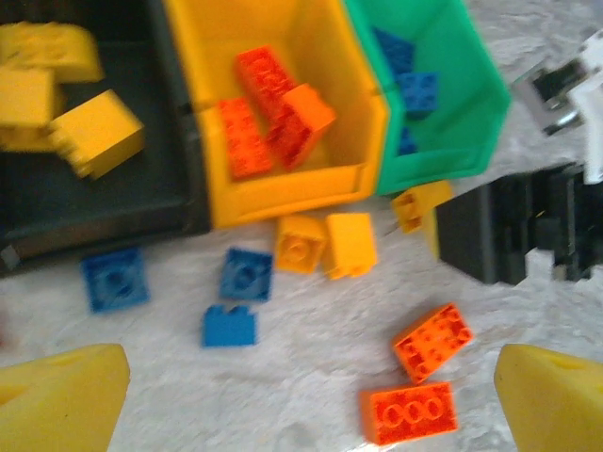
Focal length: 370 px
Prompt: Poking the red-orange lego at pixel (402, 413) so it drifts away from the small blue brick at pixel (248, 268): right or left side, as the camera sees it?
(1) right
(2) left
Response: 2

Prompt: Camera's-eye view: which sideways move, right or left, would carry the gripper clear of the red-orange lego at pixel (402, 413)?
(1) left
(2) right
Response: 1

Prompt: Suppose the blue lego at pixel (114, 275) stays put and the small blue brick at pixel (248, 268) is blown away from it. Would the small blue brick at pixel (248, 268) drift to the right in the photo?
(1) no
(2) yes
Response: 2

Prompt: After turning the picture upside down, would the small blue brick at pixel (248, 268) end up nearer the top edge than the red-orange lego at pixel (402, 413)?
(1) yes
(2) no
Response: 2

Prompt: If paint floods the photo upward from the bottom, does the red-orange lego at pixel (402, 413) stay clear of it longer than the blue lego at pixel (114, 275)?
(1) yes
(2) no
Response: 2

